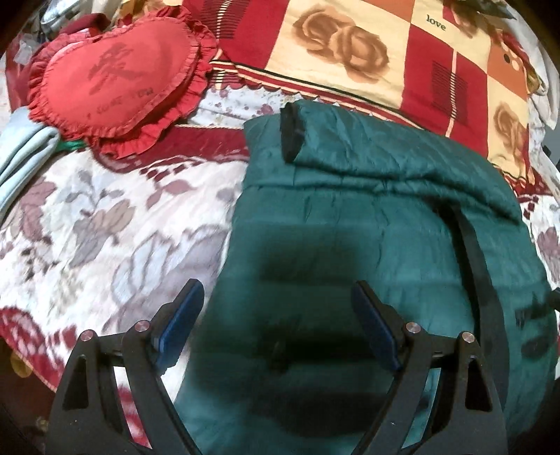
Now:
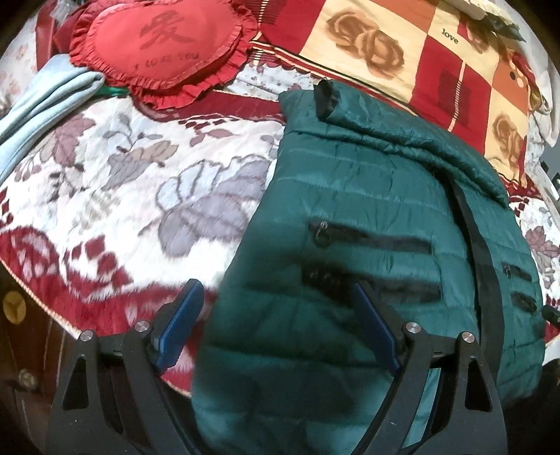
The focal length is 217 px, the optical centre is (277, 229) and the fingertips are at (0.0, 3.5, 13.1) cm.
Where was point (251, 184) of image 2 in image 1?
[200, 274]
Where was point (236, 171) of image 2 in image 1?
[185, 254]
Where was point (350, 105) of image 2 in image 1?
[321, 140]
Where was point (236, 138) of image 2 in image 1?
[192, 195]
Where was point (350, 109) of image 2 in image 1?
[322, 146]
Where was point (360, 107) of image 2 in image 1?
[337, 137]
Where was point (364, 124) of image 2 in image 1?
[343, 164]
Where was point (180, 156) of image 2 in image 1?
[135, 226]
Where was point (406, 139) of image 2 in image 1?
[400, 174]
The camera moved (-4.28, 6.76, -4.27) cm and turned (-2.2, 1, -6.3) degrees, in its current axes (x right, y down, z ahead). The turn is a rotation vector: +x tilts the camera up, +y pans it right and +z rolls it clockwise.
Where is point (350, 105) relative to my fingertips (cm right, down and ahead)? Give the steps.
Match in image 1: (321, 140)
Lens distortion: too large to triangulate
Depth by eye ≈ 22.7 cm
Right of the camera ≈ 9.1 cm
Down from the camera ≈ -15.4 cm
Offset = (right, down, depth) - fingertips = (9.1, -15.4, 22.7) - (0.0, 3.5, 13.1) = (9.1, -18.9, 9.6) cm
Between the fingers? no
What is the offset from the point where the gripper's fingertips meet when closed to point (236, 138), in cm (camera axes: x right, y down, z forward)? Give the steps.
Match in image 1: (192, 195)
Lens distortion: small
Without the rotation = (192, 195) rotated by (2.2, -1, 6.3) degrees = (192, 177)
Disparity in x = 192 - 236 = -44 px
Pixels from centre = 192 - 277 = -85 px
Depth = (focal length * move right - pixels from centre * move ahead) / disparity = (217 * (-4.28) - (-85) * (-4.27)) / (-44) = (-928.76 - 362.95) / (-44) = -1291.71 / (-44) = 29.4 cm
Right of the camera ≈ -6.0 cm
Down from the camera ≈ -13.3 cm
Offset = (right, down, depth) - fingertips = (-6.0, -13.3, 29.4) - (0.0, 3.5, 13.1) = (-6.0, -16.8, 16.3) cm
Between the fingers? no
